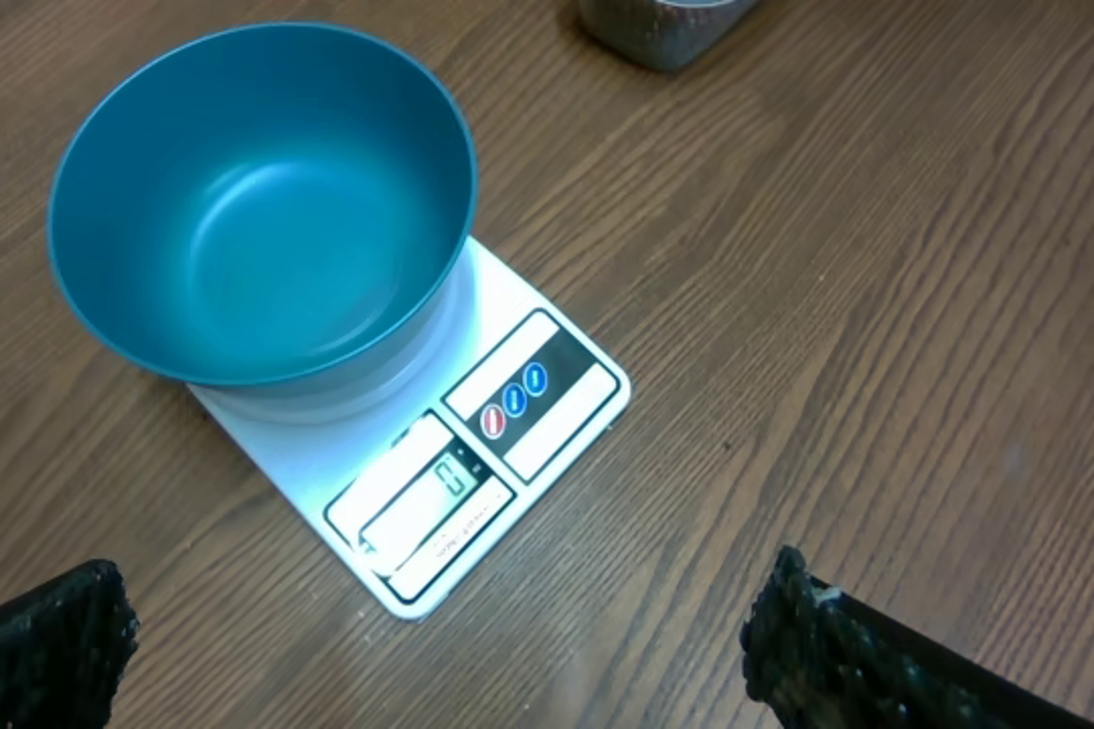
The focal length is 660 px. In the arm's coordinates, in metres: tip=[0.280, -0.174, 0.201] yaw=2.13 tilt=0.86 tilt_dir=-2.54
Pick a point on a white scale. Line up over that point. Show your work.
White scale: at (412, 456)
Going straight down, the gripper lands at: (469, 632)
Offset right in the image ~ -0.026 m
Offset up in the image ~ 0.073 m
Image right, in the arm's axes = (cos(yaw), sin(yaw)) = (cos(2.13), sin(2.13)) = (-0.531, 0.848)
Image up, in the arm's axes = (-sin(yaw), cos(yaw)) = (-0.848, -0.531)
Move = offset right * image right + offset up * image up = -0.026 * (-0.531, 0.848) + 0.073 * (-0.848, -0.531) = (-0.048, -0.061) m
Goal = tip + move = (0.280, -0.174) + (-0.048, -0.061) = (0.232, -0.235) m
Distance to move = sqrt((-0.048)**2 + (-0.061)**2) = 0.078 m
Lined up before the move (within 0.02 m)? 0.078 >= 0.02, so no
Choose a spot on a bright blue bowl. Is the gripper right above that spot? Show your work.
Bright blue bowl: at (262, 201)
Going straight down, the gripper lands at: (469, 632)
Offset right in the image ~ -0.102 m
Offset up in the image ~ 0.196 m
Image right, in the arm's axes = (cos(yaw), sin(yaw)) = (cos(2.13), sin(2.13)) = (-0.531, 0.848)
Image up, in the arm's axes = (-sin(yaw), cos(yaw)) = (-0.848, -0.531)
Move = offset right * image right + offset up * image up = -0.102 * (-0.531, 0.848) + 0.196 * (-0.848, -0.531) = (-0.112, -0.191) m
Goal = tip + move = (0.280, -0.174) + (-0.112, -0.191) = (0.168, -0.365) m
Distance to move = sqrt((-0.112)**2 + (-0.191)**2) = 0.221 m
Lined up (within 0.02 m)? 0.221 >= 0.02, so no
